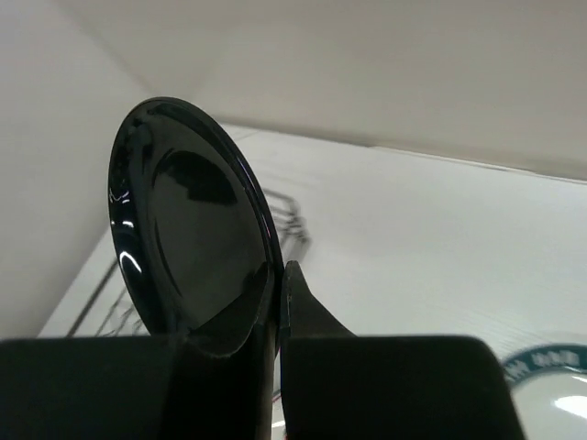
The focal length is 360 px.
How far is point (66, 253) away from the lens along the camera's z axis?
75.3 centimetres

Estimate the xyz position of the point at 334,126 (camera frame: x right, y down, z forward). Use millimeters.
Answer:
(62, -153, 574)

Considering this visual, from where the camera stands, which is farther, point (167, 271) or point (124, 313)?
point (124, 313)

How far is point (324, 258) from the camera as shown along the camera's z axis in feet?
1.71

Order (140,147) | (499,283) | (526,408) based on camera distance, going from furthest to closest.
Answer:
(499,283) > (526,408) > (140,147)

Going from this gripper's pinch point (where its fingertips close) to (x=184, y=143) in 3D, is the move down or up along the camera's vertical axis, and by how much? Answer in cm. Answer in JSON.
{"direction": "up", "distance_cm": 5.5}

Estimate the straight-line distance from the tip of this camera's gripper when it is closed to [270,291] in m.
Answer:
0.04

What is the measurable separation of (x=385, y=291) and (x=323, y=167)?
231mm

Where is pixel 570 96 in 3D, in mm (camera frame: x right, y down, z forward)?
(262, -120, 340)

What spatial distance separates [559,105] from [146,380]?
0.44 metres

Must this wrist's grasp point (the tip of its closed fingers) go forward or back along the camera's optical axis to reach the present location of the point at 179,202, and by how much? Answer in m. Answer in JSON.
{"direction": "forward", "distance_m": 0.035}

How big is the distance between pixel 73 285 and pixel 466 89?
0.76 m

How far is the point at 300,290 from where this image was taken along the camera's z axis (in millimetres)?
108

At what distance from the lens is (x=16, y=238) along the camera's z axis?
66.9 centimetres

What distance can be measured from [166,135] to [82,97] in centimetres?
66.9

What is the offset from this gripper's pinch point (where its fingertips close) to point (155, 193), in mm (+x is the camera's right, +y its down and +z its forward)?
(-70, -35, 45)

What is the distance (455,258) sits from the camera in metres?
0.45

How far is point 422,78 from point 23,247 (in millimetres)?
747

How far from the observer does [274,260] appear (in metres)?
0.14

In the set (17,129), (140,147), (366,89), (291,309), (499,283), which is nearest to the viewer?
(291,309)

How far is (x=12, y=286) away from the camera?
2.247 feet

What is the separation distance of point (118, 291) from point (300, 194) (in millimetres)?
379

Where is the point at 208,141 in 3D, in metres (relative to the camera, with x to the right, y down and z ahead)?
(-0.036, -0.034, 0.151)

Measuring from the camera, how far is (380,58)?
402 millimetres

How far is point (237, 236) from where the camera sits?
0.534 ft

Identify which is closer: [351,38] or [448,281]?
[351,38]
